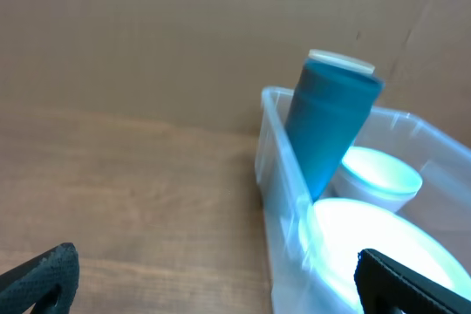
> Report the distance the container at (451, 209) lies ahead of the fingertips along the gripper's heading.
25 centimeters
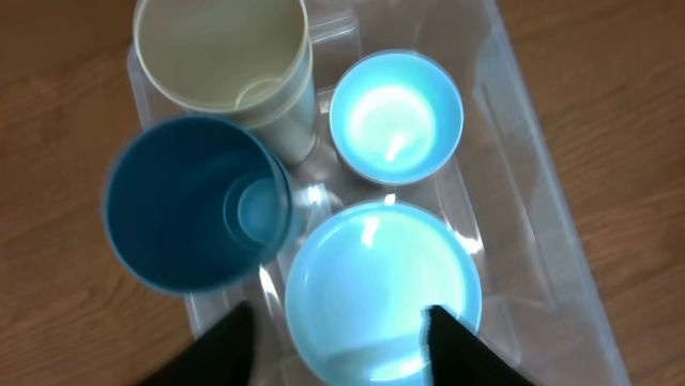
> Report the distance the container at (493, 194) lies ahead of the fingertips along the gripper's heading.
27 centimeters
